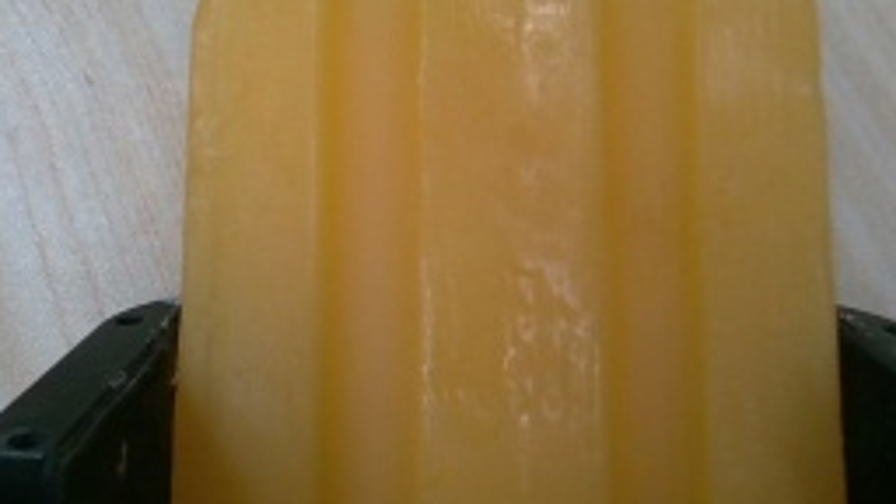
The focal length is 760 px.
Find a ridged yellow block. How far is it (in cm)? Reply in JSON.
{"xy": [512, 502], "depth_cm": 7.2}
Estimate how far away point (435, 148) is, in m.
0.08
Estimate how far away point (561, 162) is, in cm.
7.7
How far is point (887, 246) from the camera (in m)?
0.11
